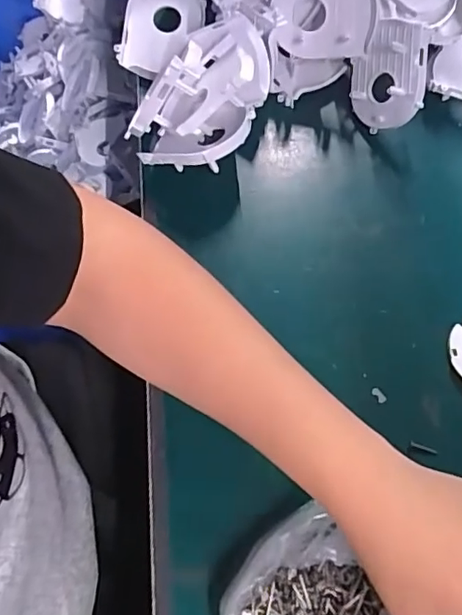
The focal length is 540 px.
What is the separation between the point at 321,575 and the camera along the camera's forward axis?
1.067 ft

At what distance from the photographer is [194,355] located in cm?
29.5

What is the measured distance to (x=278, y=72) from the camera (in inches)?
17.46

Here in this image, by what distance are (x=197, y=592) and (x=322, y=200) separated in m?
0.282

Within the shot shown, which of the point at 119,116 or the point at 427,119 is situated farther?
the point at 119,116

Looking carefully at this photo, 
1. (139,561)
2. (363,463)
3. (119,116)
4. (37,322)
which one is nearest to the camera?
(363,463)

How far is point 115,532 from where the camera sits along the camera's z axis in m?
0.529

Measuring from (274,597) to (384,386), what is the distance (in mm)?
144

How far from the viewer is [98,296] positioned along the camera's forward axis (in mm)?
299

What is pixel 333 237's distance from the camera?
0.414m

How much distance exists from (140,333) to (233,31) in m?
0.249

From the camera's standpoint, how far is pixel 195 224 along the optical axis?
1.376ft

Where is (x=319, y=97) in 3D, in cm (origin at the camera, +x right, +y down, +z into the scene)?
(7.8, -18.4, 44.8)

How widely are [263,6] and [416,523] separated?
36.6 cm

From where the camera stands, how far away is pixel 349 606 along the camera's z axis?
1.042 ft

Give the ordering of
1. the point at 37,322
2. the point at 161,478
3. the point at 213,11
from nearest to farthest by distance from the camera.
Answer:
the point at 37,322, the point at 161,478, the point at 213,11

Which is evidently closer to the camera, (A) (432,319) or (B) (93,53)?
(A) (432,319)

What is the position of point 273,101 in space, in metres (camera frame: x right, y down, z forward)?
(0.038, -0.179, 0.447)

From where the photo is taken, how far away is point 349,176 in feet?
1.413

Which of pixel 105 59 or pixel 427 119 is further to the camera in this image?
pixel 105 59

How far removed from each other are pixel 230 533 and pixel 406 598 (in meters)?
0.129

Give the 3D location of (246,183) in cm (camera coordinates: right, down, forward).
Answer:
(1.4, -10.2, 42.8)

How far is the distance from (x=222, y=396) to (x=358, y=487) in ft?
0.272
